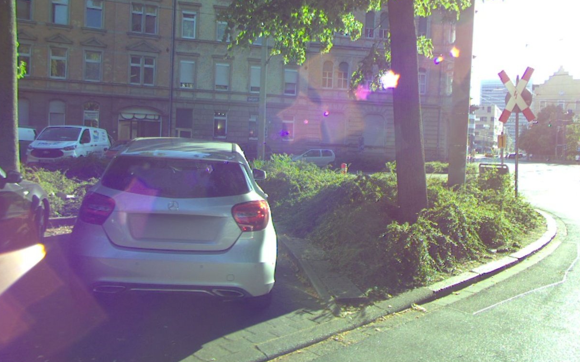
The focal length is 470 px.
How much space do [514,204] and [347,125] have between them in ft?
97.0

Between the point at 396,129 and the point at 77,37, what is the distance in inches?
1206

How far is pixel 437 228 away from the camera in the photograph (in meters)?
6.54

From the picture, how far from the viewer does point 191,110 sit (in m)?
35.1

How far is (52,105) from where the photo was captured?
3086 centimetres

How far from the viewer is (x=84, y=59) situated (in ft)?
105

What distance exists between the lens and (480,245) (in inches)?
287

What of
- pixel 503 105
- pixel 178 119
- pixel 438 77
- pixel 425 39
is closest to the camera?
pixel 425 39

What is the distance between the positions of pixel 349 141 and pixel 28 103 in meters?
24.5

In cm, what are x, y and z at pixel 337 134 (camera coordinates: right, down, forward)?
(391, -374, 3971)

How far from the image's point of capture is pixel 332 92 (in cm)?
3889

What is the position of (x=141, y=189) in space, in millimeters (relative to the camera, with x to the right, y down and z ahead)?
(-1172, 66, 3651)

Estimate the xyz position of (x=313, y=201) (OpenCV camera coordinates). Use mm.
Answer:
(337, 283, 7003)

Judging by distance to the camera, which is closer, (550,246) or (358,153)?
(550,246)

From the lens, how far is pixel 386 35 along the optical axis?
21.7ft

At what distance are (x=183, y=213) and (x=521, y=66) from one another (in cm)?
1027

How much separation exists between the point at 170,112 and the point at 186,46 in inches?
196

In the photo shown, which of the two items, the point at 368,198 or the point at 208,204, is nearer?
the point at 208,204

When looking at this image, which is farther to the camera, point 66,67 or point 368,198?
point 66,67

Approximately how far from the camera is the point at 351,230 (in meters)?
5.94

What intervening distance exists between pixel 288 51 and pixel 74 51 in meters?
26.3

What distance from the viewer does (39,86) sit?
3020cm

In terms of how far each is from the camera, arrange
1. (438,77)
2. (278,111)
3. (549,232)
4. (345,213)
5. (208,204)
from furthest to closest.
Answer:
1. (438,77)
2. (278,111)
3. (549,232)
4. (345,213)
5. (208,204)
